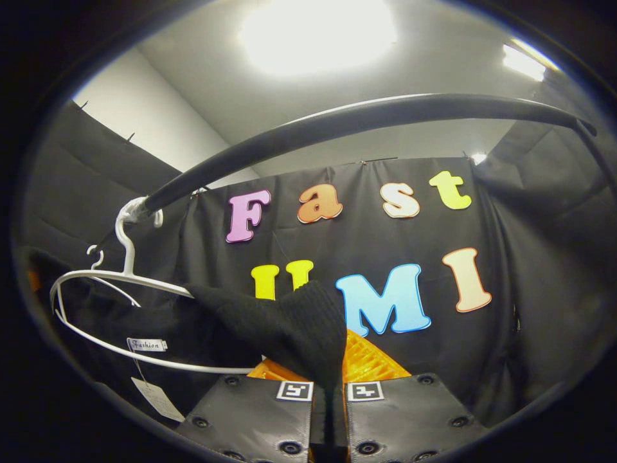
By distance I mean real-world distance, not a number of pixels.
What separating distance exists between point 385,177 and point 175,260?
1.341 metres

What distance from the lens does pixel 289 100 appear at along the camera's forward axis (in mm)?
1733

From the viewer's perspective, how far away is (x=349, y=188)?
3.412ft

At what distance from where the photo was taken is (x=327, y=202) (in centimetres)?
102.5

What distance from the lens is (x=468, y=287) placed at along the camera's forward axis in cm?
58.7

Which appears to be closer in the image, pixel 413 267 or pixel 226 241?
pixel 413 267

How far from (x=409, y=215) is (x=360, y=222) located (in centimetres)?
22.9

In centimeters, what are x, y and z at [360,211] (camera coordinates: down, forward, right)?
(-10.5, 93.8, 24.5)

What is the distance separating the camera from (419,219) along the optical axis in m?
0.817

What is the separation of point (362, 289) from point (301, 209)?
1.783 feet

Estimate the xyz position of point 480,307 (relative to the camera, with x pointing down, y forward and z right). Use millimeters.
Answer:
(334, 531, 653)

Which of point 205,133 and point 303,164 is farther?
point 303,164

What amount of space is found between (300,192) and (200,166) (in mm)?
1018

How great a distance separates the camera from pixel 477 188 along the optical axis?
2.598ft

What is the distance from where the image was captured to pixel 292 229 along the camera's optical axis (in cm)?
99.8

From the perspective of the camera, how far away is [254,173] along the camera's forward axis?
271.9cm

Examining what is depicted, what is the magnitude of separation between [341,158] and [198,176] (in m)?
2.678

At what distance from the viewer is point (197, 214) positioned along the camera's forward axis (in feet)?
3.922

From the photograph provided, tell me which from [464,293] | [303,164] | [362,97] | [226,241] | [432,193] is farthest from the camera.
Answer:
[303,164]

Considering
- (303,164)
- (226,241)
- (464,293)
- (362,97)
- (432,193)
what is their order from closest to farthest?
(464,293) < (432,193) < (226,241) < (362,97) < (303,164)

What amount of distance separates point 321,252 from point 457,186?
0.806m

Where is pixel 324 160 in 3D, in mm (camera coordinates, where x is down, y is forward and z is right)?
(-1079, 2601, 203)

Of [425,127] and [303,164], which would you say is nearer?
[425,127]
